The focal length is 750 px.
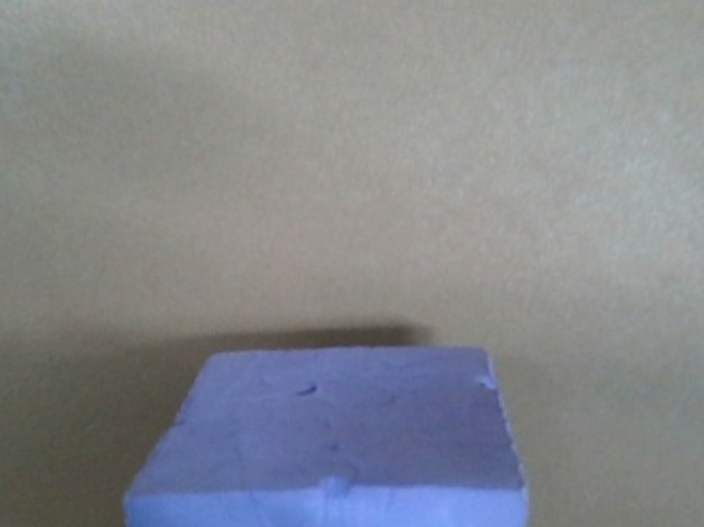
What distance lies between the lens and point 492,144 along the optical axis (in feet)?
0.560

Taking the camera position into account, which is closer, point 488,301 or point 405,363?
point 405,363

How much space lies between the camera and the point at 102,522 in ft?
0.588

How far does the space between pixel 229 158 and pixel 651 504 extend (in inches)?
5.45

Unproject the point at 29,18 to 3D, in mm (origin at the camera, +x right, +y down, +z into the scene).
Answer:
(-66, -51, 161)

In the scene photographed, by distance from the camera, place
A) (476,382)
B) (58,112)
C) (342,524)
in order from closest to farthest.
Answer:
(342,524) < (476,382) < (58,112)

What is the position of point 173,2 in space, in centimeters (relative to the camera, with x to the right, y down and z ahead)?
(-3.7, -5.5, 16.2)

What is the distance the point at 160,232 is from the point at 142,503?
0.074 meters

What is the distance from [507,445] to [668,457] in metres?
0.089

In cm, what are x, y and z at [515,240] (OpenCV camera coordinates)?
(3.9, -0.5, 17.5)

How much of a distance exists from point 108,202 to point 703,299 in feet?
0.469

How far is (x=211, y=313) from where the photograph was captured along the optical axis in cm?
17.3

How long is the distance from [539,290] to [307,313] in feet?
0.183

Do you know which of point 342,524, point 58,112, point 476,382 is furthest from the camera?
point 58,112

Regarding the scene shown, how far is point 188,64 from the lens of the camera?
0.538ft

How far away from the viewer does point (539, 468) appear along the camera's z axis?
0.605ft

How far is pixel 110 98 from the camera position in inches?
6.46

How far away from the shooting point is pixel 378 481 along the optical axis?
0.363 feet

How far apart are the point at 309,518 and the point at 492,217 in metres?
0.089

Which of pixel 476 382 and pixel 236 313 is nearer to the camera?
pixel 476 382

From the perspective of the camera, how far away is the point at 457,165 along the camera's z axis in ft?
0.561

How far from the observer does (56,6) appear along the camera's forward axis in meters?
0.161

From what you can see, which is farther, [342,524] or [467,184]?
[467,184]
